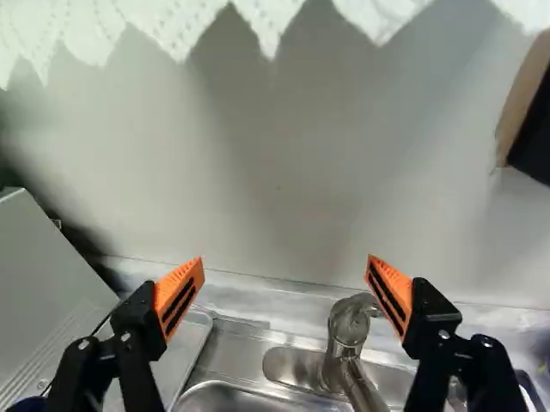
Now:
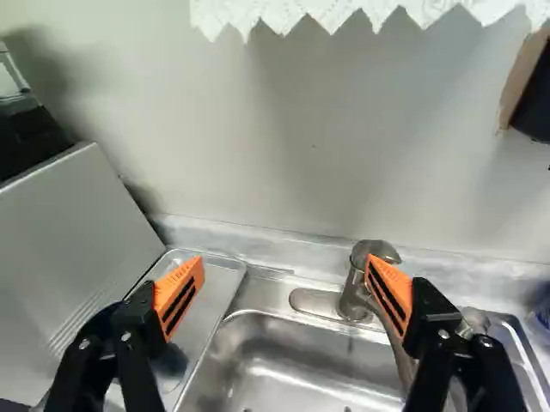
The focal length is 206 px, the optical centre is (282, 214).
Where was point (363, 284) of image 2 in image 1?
[347, 358]
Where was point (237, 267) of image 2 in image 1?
[203, 321]
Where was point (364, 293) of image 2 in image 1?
[348, 370]
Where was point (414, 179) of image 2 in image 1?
[399, 222]
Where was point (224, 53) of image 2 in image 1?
[165, 84]
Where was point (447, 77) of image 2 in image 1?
[428, 108]
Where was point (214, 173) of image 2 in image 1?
[171, 215]
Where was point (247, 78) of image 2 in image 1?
[194, 111]
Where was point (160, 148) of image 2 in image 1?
[107, 187]
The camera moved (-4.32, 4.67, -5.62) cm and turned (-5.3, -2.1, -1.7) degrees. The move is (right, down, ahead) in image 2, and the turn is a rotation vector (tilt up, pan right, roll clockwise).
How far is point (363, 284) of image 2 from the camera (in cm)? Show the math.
Same point in image 1: (347, 358)
Lens distortion: small
Without the rotation = (347, 358) rotated by (5.3, 2.1, 1.7) degrees = (348, 335)
Disparity in y = 335 - 284 = 51 px
Pixels from centre = 335 - 214 = 121 px
Depth = (focal length · move down - pixels from centre · move ahead) / disparity = (206 · 4.67 - 121 · (-5.62)) / 51 = (962.02 - (-680.02)) / 51 = 1642.04 / 51 = 32.2 cm
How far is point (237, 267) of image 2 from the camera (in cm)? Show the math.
Same point in image 1: (203, 321)
Lens distortion: small
Without the rotation = (203, 321) rotated by (5.3, 2.1, 1.7) degrees = (212, 295)
Disparity in y = 295 - 267 = 28 px
Pixels from centre = 295 - 214 = 81 px
Depth = (focal length · move down - pixels from centre · move ahead) / disparity = (206 · 4.67 - 81 · (-5.62)) / 28 = (962.02 - (-455.22)) / 28 = 1417.24 / 28 = 50.6 cm
